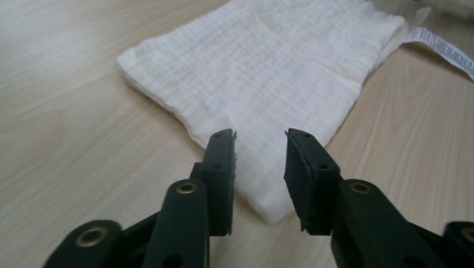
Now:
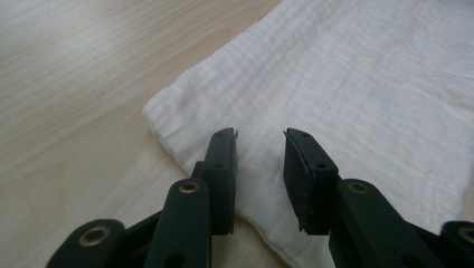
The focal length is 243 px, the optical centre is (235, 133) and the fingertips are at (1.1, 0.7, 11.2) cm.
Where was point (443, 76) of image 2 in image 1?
[339, 58]
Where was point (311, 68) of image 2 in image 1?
[246, 42]
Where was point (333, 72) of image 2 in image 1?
[262, 48]
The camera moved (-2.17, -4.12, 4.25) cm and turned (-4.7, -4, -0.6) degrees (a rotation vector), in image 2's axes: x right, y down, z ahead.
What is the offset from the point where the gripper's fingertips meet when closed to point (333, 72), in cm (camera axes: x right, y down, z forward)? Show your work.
Match in image 1: (262, 48)
Lens distortion: small
Corrected for the turn = (262, 48) rotated by (4.7, 4, 0.6) degrees = (282, 24)
Parallax in x = 282 - 333 = -51 px
Pixels from centre = 282 - 235 = 47 px
Depth = (focal length * move right - pixels from centre * move ahead) / parallax = (243 * (-2.17) - 47 * 4.25) / (-51) = (-527.31 - 199.75) / (-51) = -727.06 / (-51) = 14.3 cm
Right of the camera = (x - centre x) * depth / focal length = (333 - 235) * 14.3 / 243 = 5.8 cm
Down from the camera = (y - centre y) * depth / focal length = (72 - 133) * 14.3 / 243 = -3.6 cm
Offset = (right, down, depth) - fingertips = (5.8, -3.6, 14.3) - (1.1, 0.7, 11.2) = (4.7, -4.3, 3.1) cm
If I closed now, would that point be between the fingertips? no
